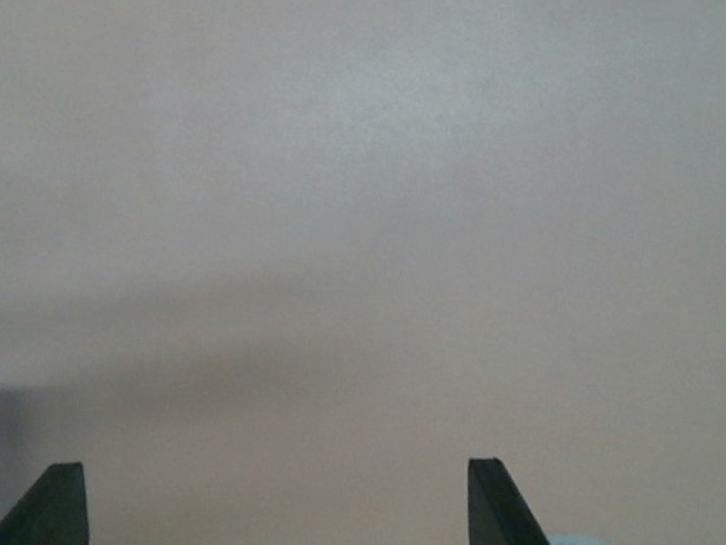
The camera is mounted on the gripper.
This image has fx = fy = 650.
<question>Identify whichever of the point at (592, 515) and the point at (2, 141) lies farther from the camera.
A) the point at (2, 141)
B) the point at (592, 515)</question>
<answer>B</answer>
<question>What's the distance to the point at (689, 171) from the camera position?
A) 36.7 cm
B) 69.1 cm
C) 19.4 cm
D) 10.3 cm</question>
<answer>B</answer>
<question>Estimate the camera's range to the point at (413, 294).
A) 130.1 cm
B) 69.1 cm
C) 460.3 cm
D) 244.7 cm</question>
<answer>B</answer>
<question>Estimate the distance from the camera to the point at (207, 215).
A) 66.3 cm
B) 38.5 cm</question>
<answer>A</answer>
